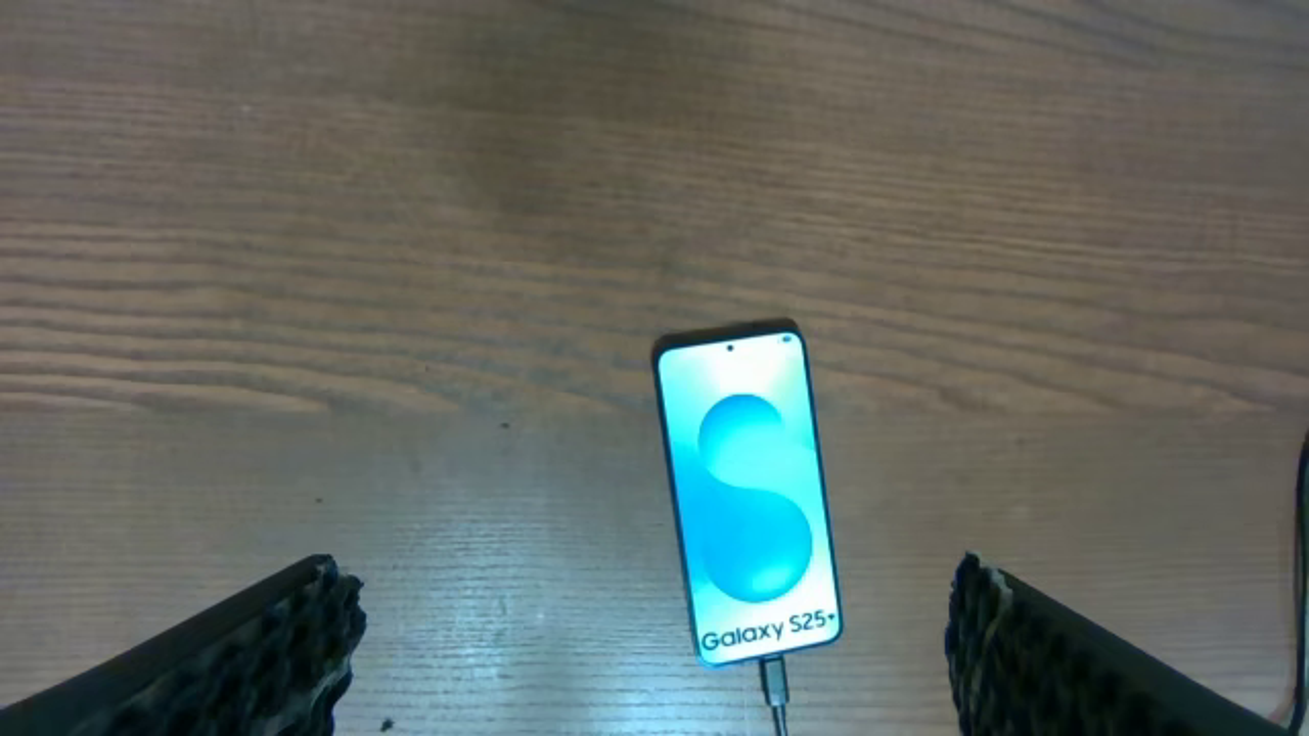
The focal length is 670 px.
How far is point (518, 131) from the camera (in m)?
0.312
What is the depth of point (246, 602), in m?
0.079
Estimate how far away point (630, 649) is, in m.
0.321
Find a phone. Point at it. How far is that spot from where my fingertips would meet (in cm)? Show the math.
Where the fingertips would meet: pixel (653, 604), depth ≈ 9.5 cm
Phone: pixel (743, 456), depth ≈ 31.9 cm
Ahead = object depth − fingertip depth = 31.9 − 9.5 = 22.4 cm
Right of the fingertips ≈ 4.1 cm
Down from the fingertips ≈ 0.8 cm
Distance = √(ahead² + right² + down²) = √(22.4² + 4.1² + 0.8²) = 22.8 cm
